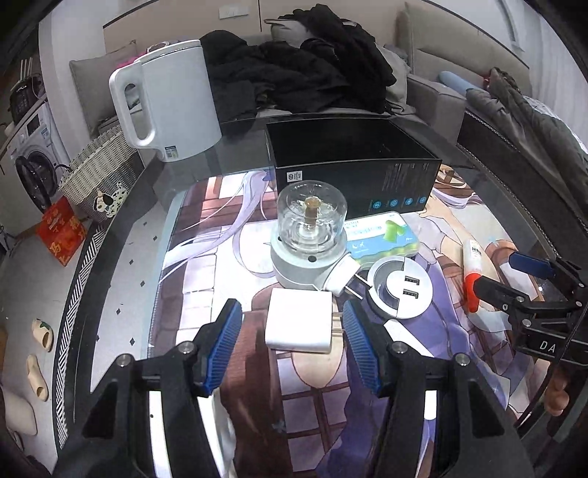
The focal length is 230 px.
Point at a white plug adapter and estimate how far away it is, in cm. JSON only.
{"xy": [340, 276], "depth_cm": 15.2}
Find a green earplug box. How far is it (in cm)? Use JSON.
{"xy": [382, 235], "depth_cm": 19.4}
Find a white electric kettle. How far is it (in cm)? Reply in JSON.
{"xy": [173, 99], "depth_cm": 28.4}
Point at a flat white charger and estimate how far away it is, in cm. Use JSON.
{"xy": [300, 324], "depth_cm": 13.7}
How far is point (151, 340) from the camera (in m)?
0.152
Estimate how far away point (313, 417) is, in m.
0.117
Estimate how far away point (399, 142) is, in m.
0.248
